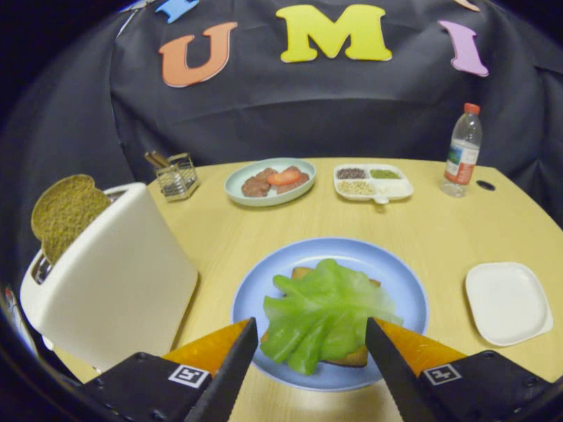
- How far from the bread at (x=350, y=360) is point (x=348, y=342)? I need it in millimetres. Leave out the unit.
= 19
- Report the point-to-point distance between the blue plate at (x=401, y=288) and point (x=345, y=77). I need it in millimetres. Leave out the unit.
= 673
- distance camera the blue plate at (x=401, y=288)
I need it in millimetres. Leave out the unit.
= 196
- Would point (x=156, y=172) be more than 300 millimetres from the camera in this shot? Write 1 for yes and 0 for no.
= 1
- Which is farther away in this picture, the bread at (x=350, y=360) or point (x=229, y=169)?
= point (x=229, y=169)
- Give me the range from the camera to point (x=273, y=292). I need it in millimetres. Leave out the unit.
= 232
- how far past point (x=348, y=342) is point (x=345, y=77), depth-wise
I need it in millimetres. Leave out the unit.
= 409
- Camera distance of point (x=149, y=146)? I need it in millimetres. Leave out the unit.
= 766
